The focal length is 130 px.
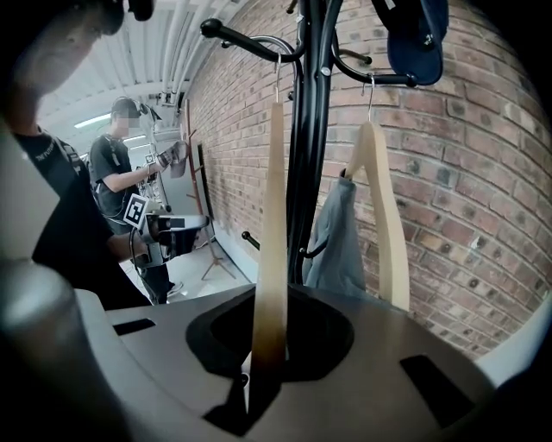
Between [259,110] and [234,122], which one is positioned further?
[234,122]

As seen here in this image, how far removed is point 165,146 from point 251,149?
4.057ft

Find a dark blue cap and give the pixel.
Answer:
(413, 35)

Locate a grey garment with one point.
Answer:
(335,233)

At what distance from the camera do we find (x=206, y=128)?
1.15 metres

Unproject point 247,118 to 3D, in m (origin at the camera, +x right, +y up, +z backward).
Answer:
(-0.156, 0.585, -0.639)

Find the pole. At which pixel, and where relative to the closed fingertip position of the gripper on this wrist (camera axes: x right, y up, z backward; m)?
[305,147], offset (0.047, 0.146, -0.046)

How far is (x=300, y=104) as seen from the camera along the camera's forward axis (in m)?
0.14

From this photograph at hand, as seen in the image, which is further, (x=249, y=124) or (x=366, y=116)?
(x=249, y=124)

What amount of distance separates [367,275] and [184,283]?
1961 mm

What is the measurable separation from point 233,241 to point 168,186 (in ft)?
3.36

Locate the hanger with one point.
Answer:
[272,216]

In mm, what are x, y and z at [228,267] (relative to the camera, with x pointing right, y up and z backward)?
(-607, -634, -1620)

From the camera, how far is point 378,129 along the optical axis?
97 mm

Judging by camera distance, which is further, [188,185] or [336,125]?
[188,185]

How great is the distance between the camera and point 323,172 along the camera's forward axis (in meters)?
0.44

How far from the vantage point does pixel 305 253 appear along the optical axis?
21.2 cm

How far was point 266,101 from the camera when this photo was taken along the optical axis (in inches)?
19.85

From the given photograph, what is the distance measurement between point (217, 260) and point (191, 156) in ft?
3.96

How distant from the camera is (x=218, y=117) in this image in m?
0.89

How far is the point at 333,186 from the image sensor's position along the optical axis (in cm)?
43.0
